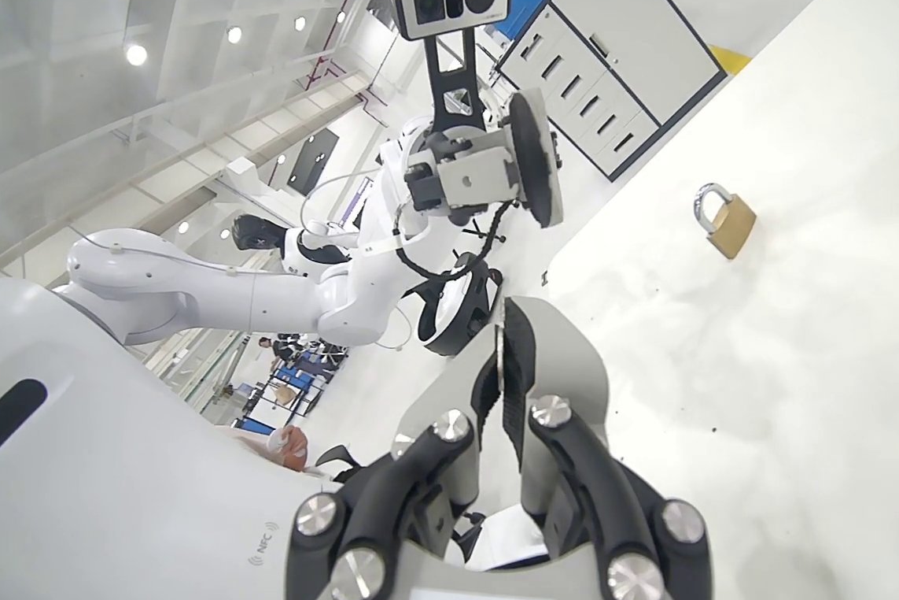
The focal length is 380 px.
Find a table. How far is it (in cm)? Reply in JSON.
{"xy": [841, 336], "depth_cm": 22.3}
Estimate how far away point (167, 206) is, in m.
3.773
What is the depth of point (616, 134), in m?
1.906
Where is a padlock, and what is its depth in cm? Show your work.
Position in the image: (725, 220)
Edge pixels: (707, 234), (740, 198)
Size in the image = √((740 − 707)² + (234 − 198)²) = 49 px
Physical size ≈ 4.0 cm
Distance = focal length × physical size ÷ size in the image = 380 × 4.0 ÷ 49 = 31.0 cm
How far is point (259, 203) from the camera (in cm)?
440.0
